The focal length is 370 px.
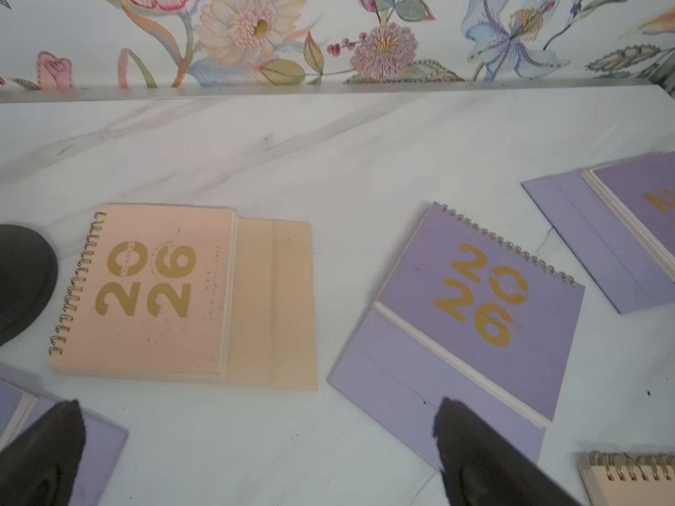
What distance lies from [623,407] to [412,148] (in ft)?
0.954

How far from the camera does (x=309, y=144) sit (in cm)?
44.2

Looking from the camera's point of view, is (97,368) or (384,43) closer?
(97,368)

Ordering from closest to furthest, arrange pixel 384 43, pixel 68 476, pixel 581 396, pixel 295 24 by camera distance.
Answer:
pixel 68 476
pixel 581 396
pixel 295 24
pixel 384 43

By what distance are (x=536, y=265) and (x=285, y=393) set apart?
0.279m

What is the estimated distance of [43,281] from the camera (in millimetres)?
280

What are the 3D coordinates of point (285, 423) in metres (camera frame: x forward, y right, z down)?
(0.293, -0.042, 0.121)

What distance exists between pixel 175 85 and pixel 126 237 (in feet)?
0.858

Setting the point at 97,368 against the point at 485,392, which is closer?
the point at 97,368

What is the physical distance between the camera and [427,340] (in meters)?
0.353

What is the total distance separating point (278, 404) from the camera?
29.7 cm

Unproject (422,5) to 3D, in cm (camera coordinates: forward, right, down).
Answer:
(47.6, 10.5, -29.5)

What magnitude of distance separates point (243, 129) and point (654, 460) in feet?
1.494

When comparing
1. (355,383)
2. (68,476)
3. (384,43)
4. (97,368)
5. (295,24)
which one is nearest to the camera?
(68,476)

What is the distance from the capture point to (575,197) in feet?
1.574

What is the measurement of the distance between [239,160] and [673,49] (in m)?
0.677

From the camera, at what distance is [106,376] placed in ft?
0.895

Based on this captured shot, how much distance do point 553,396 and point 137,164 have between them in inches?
17.36

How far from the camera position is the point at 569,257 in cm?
43.5

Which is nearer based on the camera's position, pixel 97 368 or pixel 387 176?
pixel 97 368

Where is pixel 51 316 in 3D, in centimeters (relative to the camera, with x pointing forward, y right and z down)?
(28.1, -24.5, 5.3)

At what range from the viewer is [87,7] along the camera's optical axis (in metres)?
0.364

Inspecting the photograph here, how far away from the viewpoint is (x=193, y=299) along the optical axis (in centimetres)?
30.7
